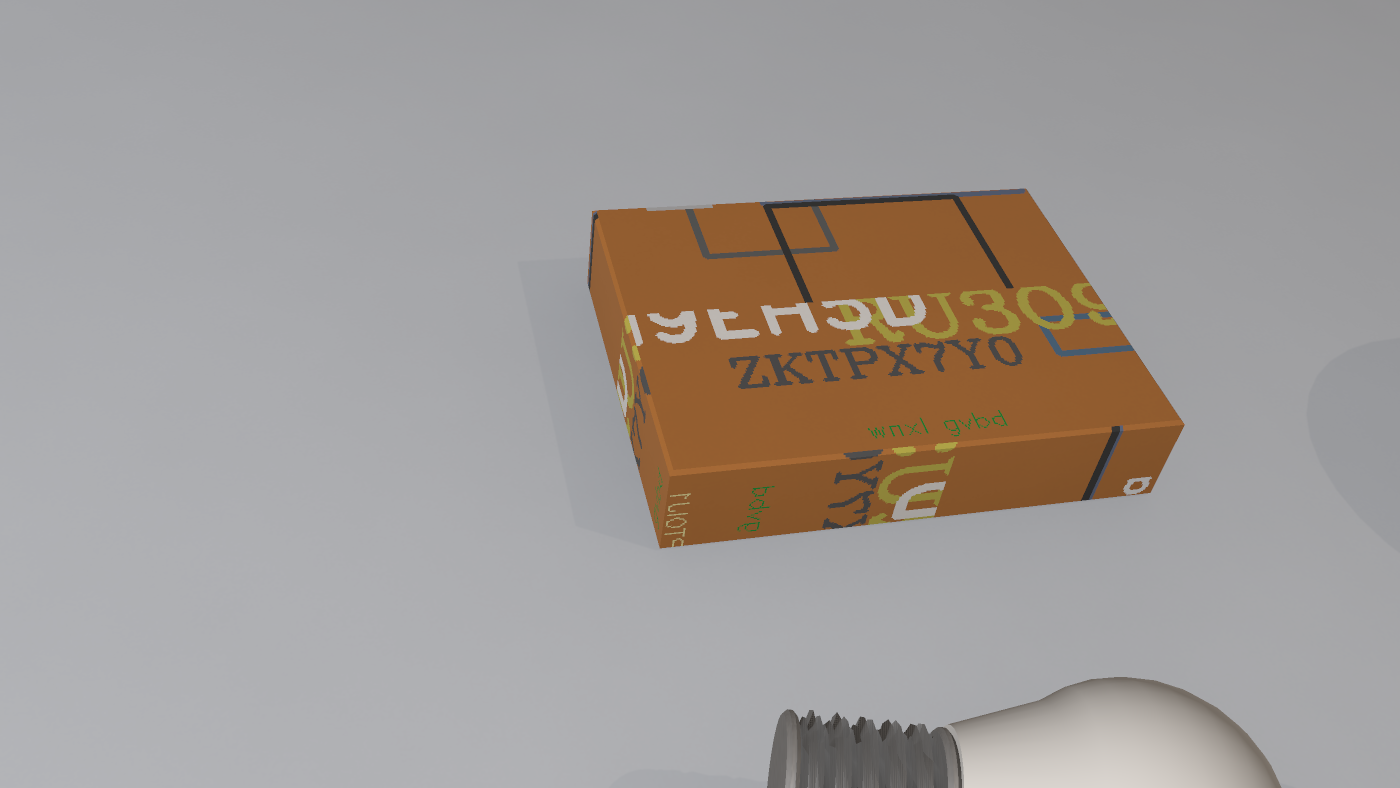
Operator: Set the gripper width for the box: how wide is it? Use millimeters. No need to be exact. Digits only.
Robot: 112
